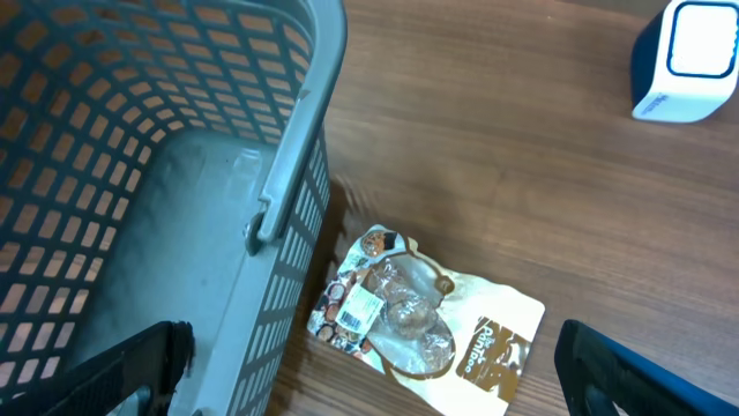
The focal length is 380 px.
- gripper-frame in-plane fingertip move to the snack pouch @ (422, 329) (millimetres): right 57, down 226
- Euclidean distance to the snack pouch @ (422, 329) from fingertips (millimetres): 334
